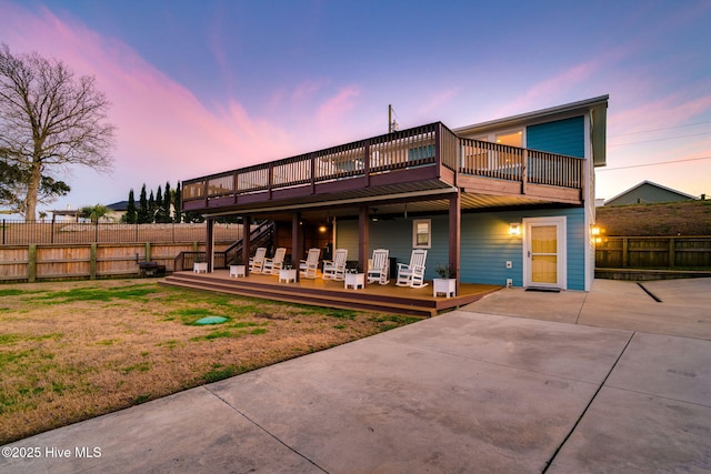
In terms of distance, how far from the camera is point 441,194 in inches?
295

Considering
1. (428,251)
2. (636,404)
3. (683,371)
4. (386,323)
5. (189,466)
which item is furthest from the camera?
(428,251)

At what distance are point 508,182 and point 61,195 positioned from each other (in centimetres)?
2675

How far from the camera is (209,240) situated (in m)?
13.1

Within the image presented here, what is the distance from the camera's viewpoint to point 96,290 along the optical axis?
10430 millimetres

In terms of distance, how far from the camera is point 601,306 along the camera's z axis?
6.80 metres

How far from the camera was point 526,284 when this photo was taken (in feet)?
30.7

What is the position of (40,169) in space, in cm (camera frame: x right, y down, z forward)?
(-1707, -367, 1739)

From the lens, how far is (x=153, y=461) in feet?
6.52

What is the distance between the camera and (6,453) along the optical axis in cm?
210

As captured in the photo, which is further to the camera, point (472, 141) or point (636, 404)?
point (472, 141)

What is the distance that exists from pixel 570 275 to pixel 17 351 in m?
11.5

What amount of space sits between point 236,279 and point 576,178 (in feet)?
34.3

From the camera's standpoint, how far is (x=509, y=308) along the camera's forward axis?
6.85 meters

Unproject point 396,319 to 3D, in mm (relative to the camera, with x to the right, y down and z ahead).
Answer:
(812, 1647, 6426)

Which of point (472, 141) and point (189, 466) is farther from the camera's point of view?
point (472, 141)

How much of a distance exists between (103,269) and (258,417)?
15142 millimetres

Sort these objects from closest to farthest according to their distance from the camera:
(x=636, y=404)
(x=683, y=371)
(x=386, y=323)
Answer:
(x=636, y=404) < (x=683, y=371) < (x=386, y=323)

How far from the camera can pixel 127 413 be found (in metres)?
2.65

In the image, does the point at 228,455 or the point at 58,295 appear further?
the point at 58,295

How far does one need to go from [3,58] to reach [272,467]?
23.8 m

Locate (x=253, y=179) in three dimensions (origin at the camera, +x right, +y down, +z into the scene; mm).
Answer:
(-3295, -1873, 10398)

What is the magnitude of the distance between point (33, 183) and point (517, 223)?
2357 cm
